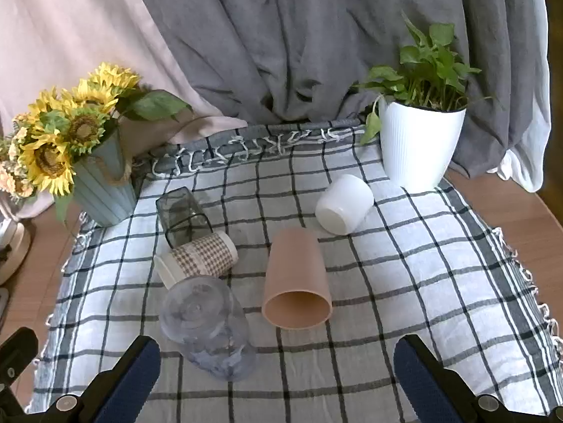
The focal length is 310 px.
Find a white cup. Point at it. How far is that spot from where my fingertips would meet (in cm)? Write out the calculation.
Where the fingertips would meet: pixel (278, 337), depth ≈ 12.9 cm
White cup: pixel (345, 203), depth ≈ 39.0 cm
Ahead = object depth - fingertip depth = 39.0 - 12.9 = 26.1 cm
Right of the fingertips ≈ 8.9 cm
Down from the fingertips ≈ -9.9 cm
Straight-line distance = √(ahead² + right² + down²) = √(26.1² + 8.9² + (-9.9)²) = 29.3 cm
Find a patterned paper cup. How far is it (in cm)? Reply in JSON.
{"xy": [200, 258], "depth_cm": 36.1}
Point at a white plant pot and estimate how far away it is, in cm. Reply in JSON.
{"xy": [419, 142], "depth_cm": 39.3}
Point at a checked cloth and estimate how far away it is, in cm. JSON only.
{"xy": [322, 399], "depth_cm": 28.9}
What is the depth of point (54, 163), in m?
0.34
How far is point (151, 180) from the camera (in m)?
0.59
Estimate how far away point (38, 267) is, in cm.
48.8
